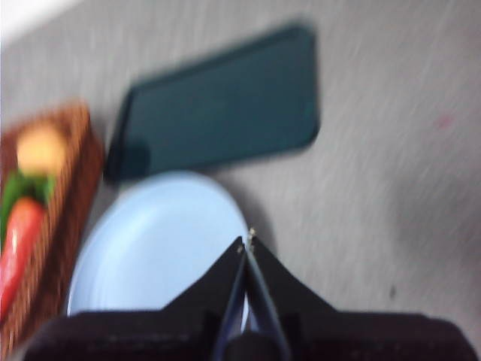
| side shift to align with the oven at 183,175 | Not in frame. |
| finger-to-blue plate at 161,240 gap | 237 mm. |
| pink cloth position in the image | Not in this picture. |
